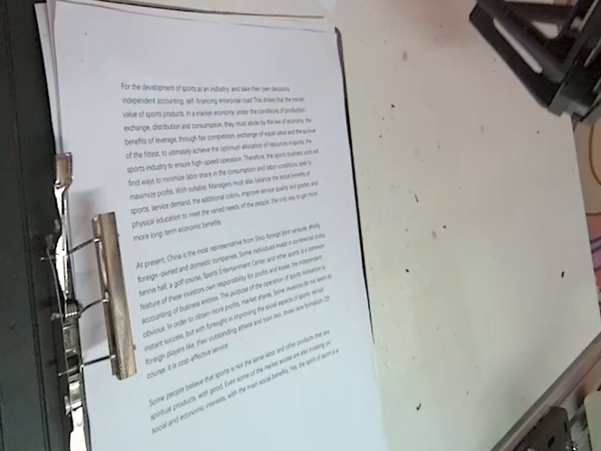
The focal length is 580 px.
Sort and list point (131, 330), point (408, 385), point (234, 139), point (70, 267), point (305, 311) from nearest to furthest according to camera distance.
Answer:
point (70, 267)
point (131, 330)
point (234, 139)
point (305, 311)
point (408, 385)

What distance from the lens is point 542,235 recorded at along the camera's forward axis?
0.630 meters

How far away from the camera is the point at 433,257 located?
484mm

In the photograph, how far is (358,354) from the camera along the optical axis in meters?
0.409

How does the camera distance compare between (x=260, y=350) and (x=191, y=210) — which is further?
(x=260, y=350)

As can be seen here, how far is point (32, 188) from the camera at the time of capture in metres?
0.244

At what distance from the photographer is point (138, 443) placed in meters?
0.284

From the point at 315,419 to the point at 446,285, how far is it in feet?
0.569

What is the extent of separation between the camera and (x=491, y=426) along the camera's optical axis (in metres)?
0.538

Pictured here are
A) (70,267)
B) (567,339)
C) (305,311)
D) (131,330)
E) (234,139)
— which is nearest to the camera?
(70,267)

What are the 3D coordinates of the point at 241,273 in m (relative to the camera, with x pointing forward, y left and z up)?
(0.334, 0.036, -0.024)

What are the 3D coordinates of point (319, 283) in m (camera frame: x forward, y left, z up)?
(0.383, -0.009, -0.033)

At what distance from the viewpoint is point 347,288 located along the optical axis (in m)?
0.404

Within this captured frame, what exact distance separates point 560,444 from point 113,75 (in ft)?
1.774

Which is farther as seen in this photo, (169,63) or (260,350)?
(260,350)

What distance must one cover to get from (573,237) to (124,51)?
564mm

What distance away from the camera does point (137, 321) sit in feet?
0.927

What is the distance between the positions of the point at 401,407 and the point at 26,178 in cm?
31.3

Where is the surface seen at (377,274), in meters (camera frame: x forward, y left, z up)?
(0.429, -0.051, -0.031)

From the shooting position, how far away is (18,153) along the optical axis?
0.239 meters

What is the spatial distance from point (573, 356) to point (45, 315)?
58.6cm

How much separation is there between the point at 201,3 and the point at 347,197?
0.160 m

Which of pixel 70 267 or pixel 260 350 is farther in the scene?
pixel 260 350
